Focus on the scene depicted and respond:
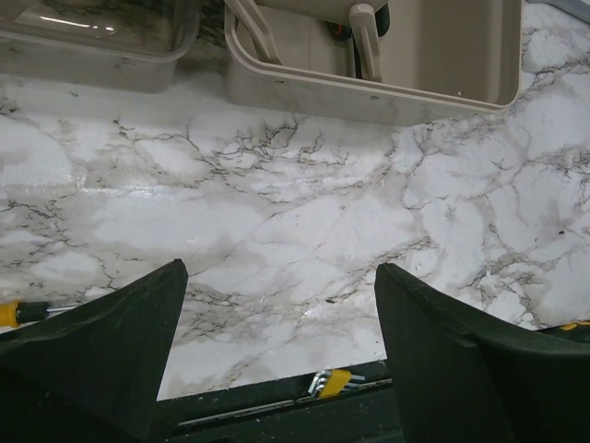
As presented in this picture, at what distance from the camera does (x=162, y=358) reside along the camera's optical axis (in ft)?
0.402

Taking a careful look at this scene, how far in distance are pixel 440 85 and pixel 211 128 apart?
21.0cm

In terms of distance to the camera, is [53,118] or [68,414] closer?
[68,414]

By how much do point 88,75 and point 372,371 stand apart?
35.3 centimetres

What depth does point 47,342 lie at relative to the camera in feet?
0.228

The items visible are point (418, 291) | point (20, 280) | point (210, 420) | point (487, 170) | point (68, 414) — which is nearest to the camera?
point (68, 414)

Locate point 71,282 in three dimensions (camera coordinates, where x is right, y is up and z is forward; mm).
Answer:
(-167, -42, 265)

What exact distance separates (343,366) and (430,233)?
159 millimetres

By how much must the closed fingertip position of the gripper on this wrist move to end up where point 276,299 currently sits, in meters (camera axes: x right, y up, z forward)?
(-0.012, -0.046, 0.168)

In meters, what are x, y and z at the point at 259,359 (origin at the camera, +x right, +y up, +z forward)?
(-0.033, -0.116, 0.312)

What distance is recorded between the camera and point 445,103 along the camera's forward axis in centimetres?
24.3

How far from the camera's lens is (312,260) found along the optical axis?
0.328 metres

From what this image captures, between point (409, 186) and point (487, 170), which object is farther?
point (487, 170)

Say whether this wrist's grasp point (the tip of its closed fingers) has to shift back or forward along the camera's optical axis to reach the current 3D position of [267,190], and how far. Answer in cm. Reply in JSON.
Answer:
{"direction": "forward", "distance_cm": 16.5}

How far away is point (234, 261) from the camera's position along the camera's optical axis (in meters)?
0.305

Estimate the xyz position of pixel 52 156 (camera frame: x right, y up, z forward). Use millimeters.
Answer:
(-179, 51, 260)

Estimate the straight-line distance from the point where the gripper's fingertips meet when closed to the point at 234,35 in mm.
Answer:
131

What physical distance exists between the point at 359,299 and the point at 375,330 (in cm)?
3.6

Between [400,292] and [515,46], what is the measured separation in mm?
251

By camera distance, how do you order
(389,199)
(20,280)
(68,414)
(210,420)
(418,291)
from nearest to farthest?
(68,414) → (418,291) → (20,280) → (210,420) → (389,199)

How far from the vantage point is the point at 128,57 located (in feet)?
0.612

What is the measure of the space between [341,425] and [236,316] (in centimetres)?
15.0

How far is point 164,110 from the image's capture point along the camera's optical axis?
0.286 metres

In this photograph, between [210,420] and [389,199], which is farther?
[389,199]

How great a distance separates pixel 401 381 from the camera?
0.373ft

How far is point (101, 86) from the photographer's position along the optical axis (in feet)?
0.880

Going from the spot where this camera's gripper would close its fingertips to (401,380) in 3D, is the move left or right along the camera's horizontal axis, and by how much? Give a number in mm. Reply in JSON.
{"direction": "right", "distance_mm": 39}
